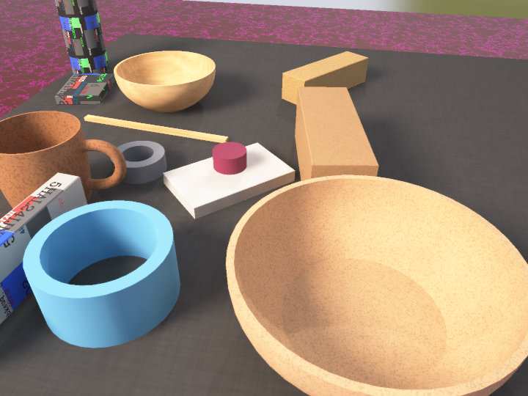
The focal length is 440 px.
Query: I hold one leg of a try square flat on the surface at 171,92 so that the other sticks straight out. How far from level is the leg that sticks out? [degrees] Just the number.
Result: 7
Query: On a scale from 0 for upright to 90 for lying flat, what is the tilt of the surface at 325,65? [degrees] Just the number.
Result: 90
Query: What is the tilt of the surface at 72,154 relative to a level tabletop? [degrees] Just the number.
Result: 89
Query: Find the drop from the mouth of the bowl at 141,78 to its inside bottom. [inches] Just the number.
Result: 2
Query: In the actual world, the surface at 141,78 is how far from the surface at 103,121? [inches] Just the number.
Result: 4
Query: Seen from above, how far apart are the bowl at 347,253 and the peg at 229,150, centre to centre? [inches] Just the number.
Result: 8
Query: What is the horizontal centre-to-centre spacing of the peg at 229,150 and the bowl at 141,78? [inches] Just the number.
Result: 8
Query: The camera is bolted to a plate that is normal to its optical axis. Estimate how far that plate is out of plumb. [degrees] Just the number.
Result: 36
